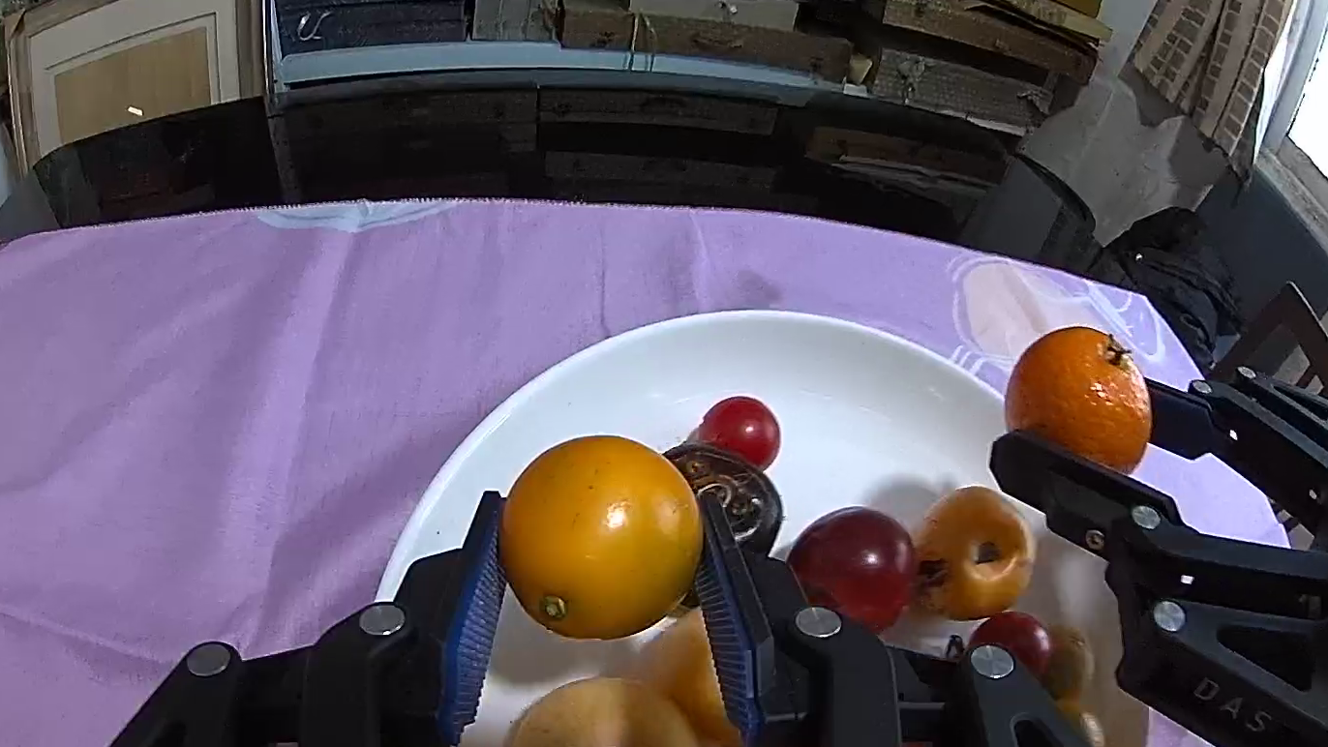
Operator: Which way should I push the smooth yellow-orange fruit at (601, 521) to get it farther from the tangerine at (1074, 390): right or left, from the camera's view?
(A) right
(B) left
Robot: B
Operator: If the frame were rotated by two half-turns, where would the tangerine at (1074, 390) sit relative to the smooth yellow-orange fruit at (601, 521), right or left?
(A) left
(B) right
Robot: B
